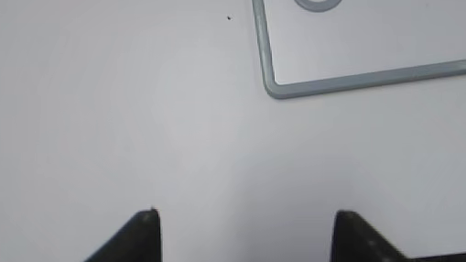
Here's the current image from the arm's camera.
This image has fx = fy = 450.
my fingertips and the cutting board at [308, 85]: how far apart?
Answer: The fingertips are 0.210 metres from the cutting board at [308, 85].
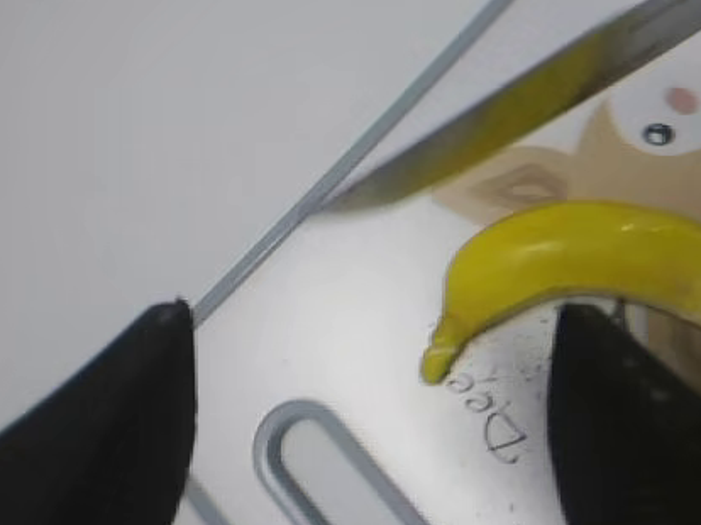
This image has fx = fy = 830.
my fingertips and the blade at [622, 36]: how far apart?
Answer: The fingertips are 0.268 metres from the blade at [622, 36].
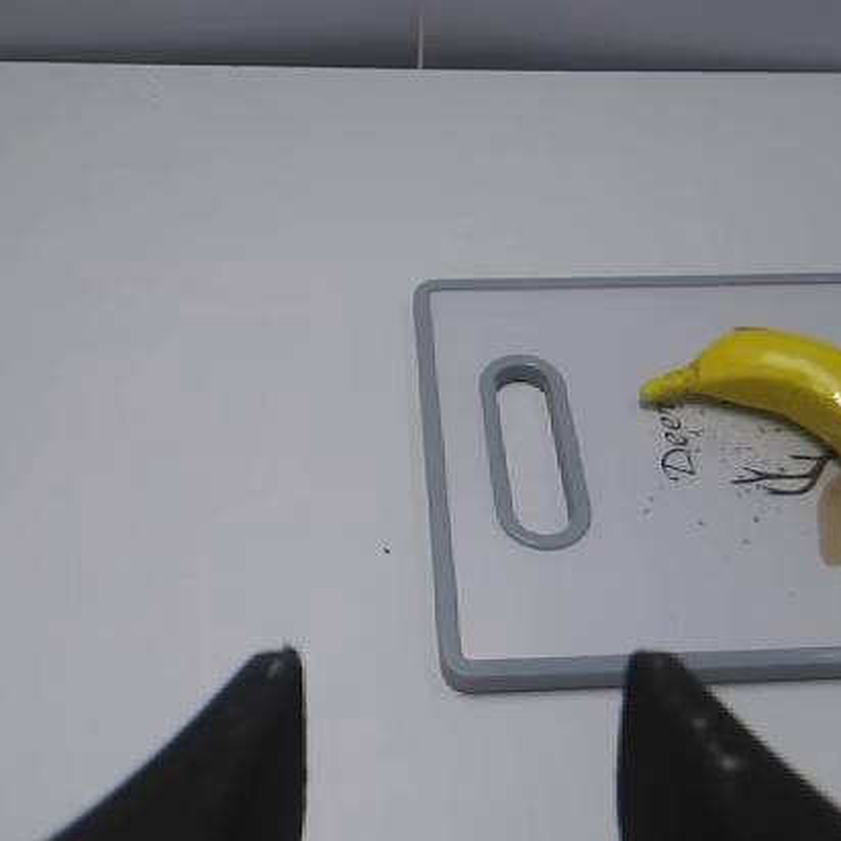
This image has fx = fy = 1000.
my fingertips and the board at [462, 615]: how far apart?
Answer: The fingertips are 0.279 metres from the board at [462, 615].
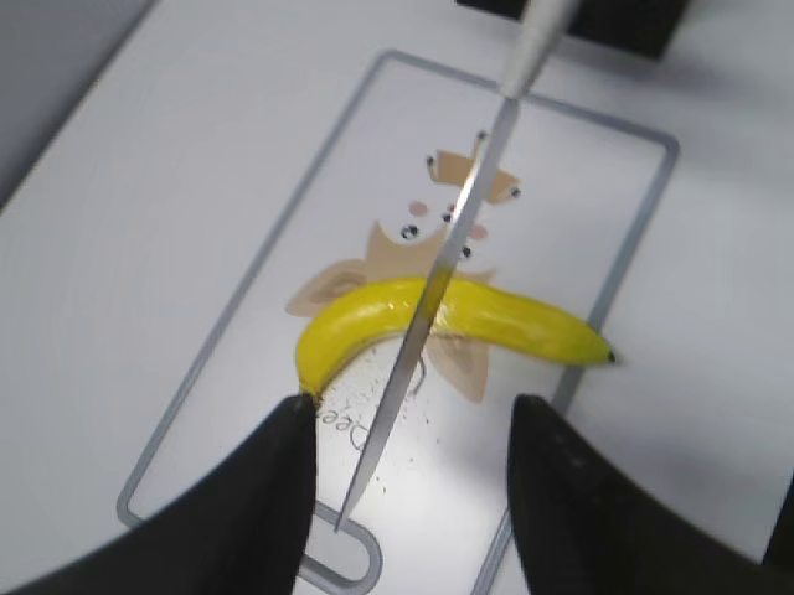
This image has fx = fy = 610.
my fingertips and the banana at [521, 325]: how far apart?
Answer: The fingertips are 0.244 metres from the banana at [521, 325].
